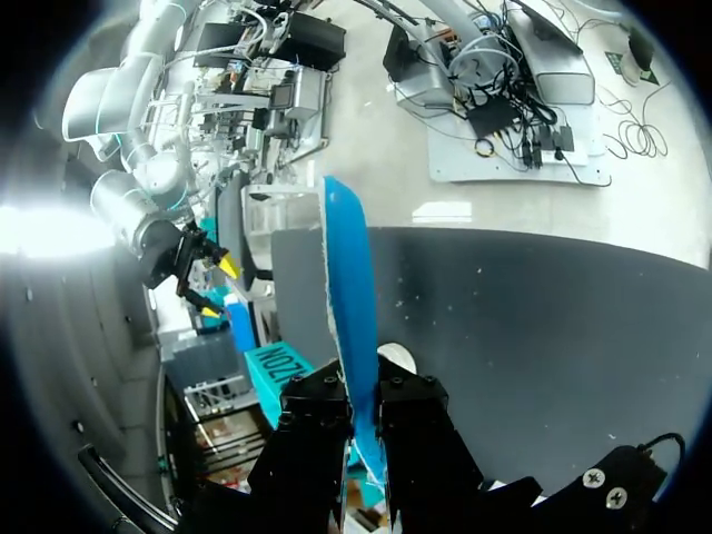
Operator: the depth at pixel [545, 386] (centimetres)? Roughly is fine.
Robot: Around 19 cm
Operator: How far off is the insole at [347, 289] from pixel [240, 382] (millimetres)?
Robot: Around 4462 mm
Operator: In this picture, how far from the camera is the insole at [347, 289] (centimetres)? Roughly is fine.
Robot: Around 7 cm
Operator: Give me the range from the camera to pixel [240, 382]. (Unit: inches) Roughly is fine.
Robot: Around 136 in
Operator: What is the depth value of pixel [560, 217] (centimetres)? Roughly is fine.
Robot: Around 64 cm
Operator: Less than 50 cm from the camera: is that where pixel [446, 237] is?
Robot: Yes
